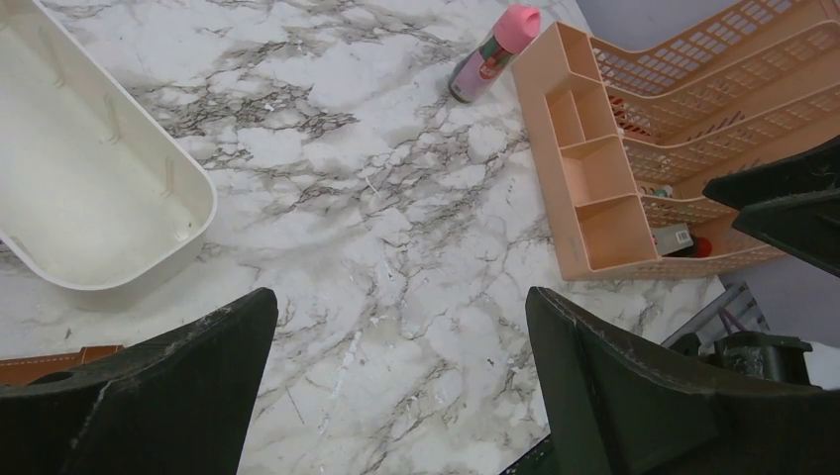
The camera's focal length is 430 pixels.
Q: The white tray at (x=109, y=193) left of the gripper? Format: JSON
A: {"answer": true}
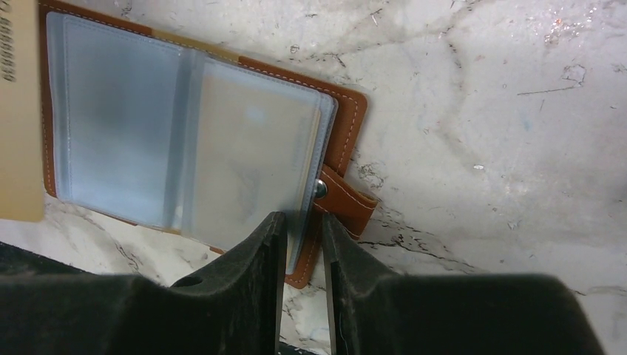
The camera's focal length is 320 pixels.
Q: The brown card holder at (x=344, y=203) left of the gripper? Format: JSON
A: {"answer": false}
